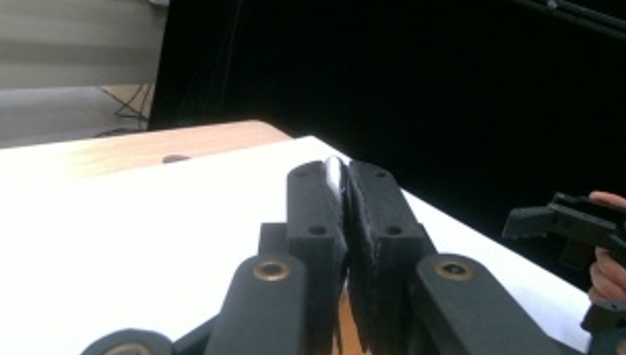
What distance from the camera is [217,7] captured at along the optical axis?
133.7 centimetres

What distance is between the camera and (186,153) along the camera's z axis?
0.550m

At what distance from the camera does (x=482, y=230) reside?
125.0cm

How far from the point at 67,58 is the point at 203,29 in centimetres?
46.8

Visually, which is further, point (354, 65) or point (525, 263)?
point (354, 65)

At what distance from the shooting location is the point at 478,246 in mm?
572

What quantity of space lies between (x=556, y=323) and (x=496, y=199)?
0.780 metres

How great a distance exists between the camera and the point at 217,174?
49.3cm

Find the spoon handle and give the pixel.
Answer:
(331, 172)

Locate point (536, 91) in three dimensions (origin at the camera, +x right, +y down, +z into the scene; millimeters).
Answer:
(547, -211, 1119)

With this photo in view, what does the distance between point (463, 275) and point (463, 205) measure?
1261mm

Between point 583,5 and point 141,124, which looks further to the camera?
point 141,124

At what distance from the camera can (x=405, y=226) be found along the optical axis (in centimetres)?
8.1

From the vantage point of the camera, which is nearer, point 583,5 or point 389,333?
point 389,333

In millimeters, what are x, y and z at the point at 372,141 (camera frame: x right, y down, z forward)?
(179, -110, 1363)

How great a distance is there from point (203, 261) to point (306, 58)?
1.153 m

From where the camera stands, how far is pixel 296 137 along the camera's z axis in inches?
58.82

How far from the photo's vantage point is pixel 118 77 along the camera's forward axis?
1607 millimetres
